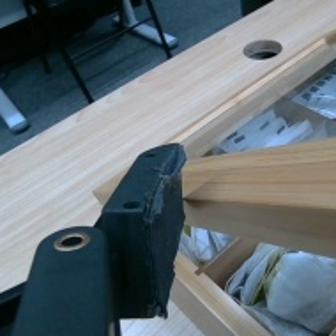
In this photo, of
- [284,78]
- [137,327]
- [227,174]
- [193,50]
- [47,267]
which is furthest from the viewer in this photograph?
[193,50]

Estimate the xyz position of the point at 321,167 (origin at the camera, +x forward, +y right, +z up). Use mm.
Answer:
(85, 36, 0)

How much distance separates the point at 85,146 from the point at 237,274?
266mm

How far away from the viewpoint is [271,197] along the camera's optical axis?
0.288ft

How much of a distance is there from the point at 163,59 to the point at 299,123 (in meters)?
1.676

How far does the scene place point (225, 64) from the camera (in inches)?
18.68

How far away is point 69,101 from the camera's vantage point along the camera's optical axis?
1764mm

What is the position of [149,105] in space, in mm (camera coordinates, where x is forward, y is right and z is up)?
(447, -18, 70)

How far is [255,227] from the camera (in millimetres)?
97

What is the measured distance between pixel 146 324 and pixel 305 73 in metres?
0.223

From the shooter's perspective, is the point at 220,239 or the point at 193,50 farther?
the point at 193,50

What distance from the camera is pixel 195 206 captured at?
0.408 ft

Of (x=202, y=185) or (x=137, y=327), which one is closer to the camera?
(x=202, y=185)

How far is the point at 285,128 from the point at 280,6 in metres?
0.362

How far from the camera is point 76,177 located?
0.386 meters

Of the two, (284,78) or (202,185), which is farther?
(284,78)

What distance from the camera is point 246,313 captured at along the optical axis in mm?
173

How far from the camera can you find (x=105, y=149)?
0.409 metres

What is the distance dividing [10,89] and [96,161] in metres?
1.722

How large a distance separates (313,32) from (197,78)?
17.2 cm

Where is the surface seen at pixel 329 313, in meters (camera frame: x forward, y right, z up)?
(0.178, 0.081, -0.073)

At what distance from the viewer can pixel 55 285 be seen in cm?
6.8

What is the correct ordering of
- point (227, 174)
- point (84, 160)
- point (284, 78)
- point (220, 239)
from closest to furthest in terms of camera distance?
point (227, 174) → point (220, 239) → point (284, 78) → point (84, 160)
